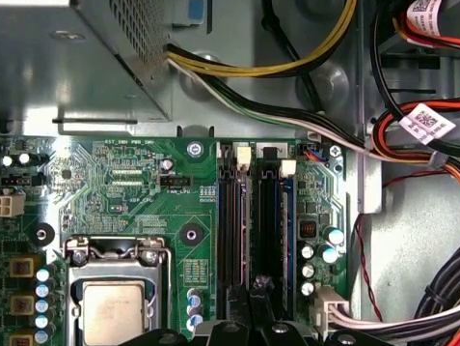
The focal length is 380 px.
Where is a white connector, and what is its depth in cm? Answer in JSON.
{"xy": [327, 299], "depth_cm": 17.7}
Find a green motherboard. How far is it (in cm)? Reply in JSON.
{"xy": [64, 247], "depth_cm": 18.7}
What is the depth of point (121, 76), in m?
0.101
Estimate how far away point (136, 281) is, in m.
0.187
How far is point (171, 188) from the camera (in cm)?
19.5
